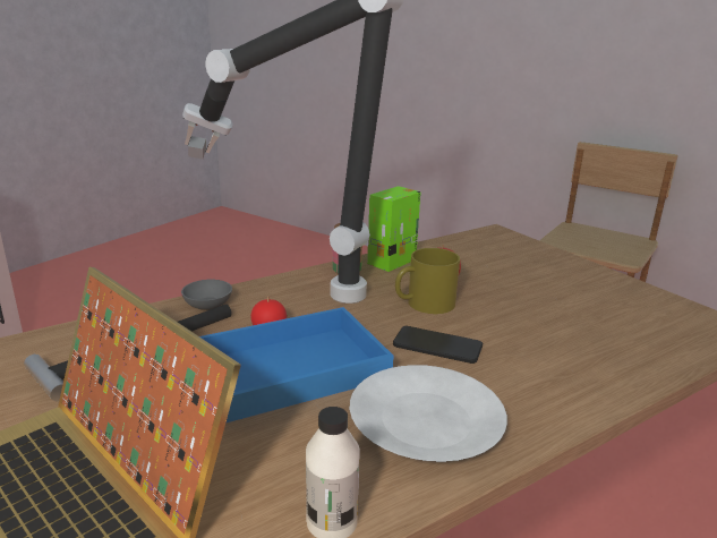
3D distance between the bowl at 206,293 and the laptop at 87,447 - 46 cm
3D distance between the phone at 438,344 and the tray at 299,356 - 23 cm
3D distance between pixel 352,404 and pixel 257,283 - 48 cm
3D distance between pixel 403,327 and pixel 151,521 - 54 cm
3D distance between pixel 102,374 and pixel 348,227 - 52 cm
